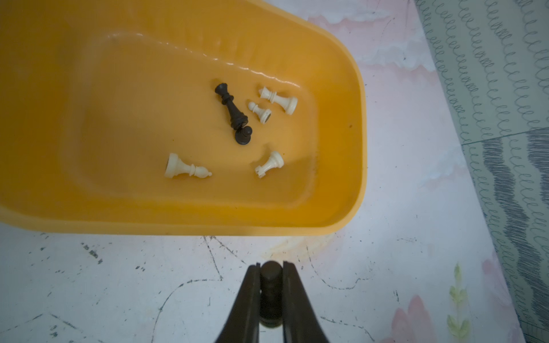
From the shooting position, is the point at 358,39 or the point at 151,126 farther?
the point at 358,39

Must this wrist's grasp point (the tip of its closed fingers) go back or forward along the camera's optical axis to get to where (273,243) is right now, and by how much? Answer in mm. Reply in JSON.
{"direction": "forward", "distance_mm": 96}

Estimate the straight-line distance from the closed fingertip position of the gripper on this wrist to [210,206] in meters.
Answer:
0.096

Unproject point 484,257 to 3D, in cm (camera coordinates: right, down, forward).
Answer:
(35.6, 14.1, 31.9)

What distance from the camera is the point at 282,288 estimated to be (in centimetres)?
8.4

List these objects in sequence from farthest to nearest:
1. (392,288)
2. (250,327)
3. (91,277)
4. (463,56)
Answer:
(463,56)
(392,288)
(91,277)
(250,327)

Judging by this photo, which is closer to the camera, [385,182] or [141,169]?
[141,169]

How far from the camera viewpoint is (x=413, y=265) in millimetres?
260

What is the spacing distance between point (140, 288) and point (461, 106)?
0.577m

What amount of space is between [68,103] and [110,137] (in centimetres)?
3.5

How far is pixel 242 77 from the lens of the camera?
0.663ft

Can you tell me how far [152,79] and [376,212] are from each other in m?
0.285

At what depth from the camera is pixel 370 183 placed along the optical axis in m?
0.253

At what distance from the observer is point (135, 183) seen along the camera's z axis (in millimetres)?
155

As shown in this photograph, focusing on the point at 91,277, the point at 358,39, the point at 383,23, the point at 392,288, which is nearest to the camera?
the point at 91,277

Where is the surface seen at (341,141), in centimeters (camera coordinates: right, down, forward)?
(7.0, -2.4, 19.0)

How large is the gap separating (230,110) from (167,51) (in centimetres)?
7.6

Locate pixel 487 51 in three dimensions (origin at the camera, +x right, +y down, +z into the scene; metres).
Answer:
(0.383, -0.192, 0.338)

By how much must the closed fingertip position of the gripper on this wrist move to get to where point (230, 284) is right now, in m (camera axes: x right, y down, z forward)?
(-0.036, 0.049, 0.078)

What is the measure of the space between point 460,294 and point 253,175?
0.357 m

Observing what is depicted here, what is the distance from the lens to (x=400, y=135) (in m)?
0.286

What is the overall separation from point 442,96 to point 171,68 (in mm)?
429

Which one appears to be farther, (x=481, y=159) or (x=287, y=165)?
(x=481, y=159)

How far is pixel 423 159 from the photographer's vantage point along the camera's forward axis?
0.979 feet

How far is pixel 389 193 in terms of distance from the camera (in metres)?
0.262

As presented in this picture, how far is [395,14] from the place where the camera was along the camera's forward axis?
324mm

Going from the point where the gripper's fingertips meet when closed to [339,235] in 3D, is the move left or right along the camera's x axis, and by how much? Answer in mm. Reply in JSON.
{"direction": "right", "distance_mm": 80}
